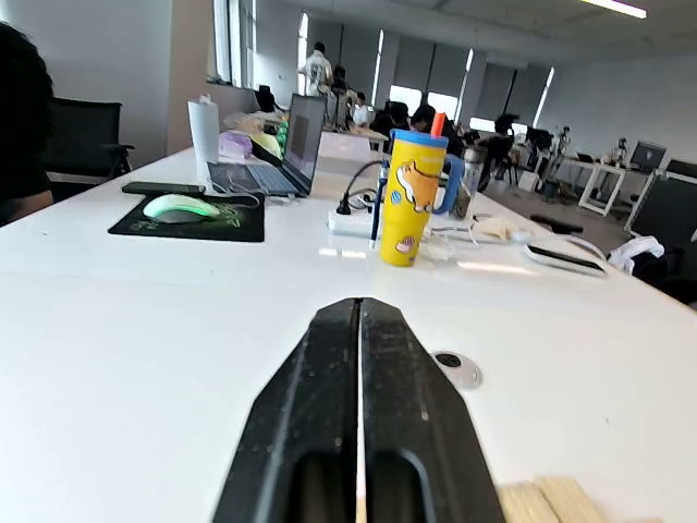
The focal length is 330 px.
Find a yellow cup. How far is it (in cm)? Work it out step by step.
Position in the image: (417, 162)
Opposite edges: (413, 263), (430, 137)
Size in pixels = sqrt((430 - 413)^2 + (263 - 137)^2) = 127 px
True size: about 20.6 cm
Depth = focal length * true size / size in pixels = 330 * 20.6 / 127 = 53.5 cm
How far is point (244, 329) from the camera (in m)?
0.358
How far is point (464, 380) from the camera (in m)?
0.331
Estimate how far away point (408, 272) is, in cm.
55.6
